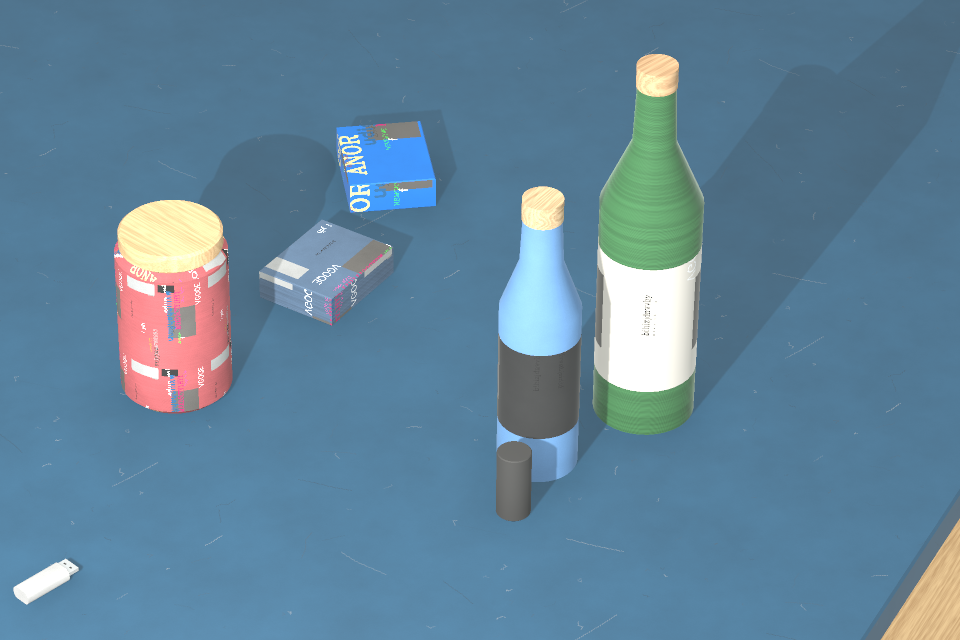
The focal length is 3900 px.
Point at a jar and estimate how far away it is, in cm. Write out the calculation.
Pixel: (173, 306)
Edge pixels: (169, 200), (176, 413)
Size in pixels = sqrt((176 - 169)^2 + (413 - 200)^2) = 213 px
True size ≈ 16.0 cm
Depth = focal length * true size / size in pixels = 3900 * 16.0 / 213 = 293.0 cm
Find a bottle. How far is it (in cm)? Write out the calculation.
Pixel: (648, 268)
Edge pixels: (598, 242), (701, 246)
Size in pixels = sqrt((701 - 598)^2 + (246 - 242)^2) = 103 px
True size ≈ 7.5 cm
Depth = focal length * true size / size in pixels = 3900 * 7.5 / 103 = 284.0 cm
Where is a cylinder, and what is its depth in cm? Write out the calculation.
Pixel: (513, 481)
Edge pixels: (514, 441), (514, 520)
Size in pixels = 520 - 441 = 79 px
True size ≈ 5.9 cm
Depth = focal length * true size / size in pixels = 3900 * 5.9 / 79 = 291.3 cm
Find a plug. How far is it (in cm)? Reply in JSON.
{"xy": [45, 581], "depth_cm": 274.2}
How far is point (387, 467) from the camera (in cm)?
286.8
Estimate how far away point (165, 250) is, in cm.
283.9
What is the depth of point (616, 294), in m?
2.839
